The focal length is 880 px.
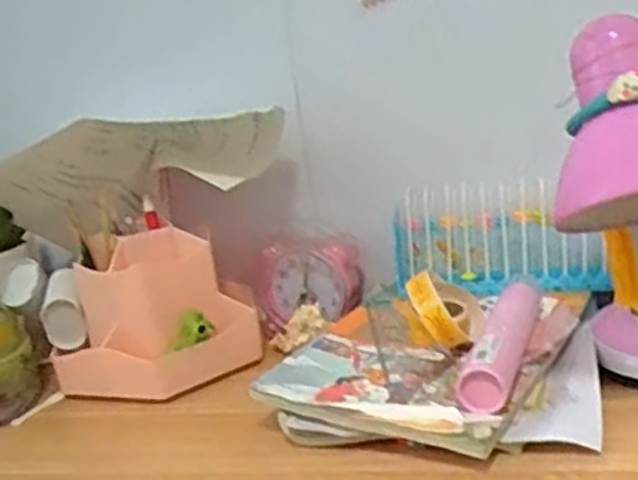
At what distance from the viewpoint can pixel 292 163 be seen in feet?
2.723

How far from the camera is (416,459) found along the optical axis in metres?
0.593

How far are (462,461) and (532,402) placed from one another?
3.07 inches

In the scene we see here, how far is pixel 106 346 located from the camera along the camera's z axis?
0.766 metres

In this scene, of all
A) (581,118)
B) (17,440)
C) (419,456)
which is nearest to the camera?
(581,118)

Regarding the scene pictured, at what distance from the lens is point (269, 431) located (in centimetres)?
67.8

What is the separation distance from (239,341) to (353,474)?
0.220 meters

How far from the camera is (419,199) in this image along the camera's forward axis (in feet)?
2.591

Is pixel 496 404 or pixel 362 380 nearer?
pixel 496 404

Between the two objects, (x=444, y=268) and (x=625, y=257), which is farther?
(x=444, y=268)

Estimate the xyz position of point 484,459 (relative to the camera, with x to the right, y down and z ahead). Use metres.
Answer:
(0.109, 0.145, 0.573)

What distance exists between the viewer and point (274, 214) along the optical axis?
84.2 cm

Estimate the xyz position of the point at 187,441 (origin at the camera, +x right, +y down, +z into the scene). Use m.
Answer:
(-0.100, 0.154, 0.675)

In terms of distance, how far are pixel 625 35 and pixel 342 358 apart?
315 millimetres

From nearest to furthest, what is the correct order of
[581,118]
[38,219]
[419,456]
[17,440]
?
1. [581,118]
2. [419,456]
3. [17,440]
4. [38,219]

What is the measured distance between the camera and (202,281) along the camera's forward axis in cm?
77.7

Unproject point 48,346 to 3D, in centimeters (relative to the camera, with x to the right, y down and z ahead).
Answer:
(-24.3, 9.6, 81.1)

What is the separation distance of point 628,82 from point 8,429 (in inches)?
21.63

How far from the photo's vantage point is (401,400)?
2.010 ft

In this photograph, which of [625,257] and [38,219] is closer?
[625,257]

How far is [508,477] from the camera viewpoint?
22.01 inches

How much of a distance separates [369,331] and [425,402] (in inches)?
5.35
